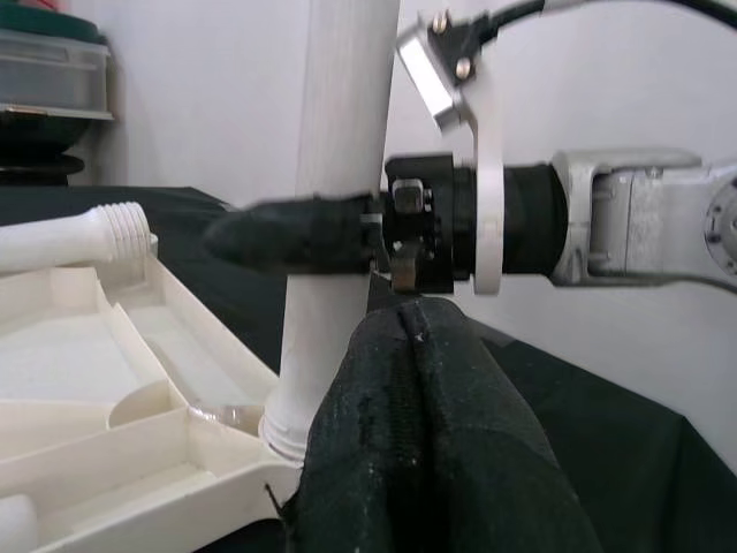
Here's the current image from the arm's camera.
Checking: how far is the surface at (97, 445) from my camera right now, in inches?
8.2 in.
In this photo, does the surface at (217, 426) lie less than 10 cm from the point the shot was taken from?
No.
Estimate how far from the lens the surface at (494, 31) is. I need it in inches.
7.0 in.
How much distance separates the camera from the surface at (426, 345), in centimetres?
7.4 cm.
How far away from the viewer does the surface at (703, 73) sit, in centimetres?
33.1 cm.
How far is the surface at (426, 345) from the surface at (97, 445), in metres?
0.202 m.
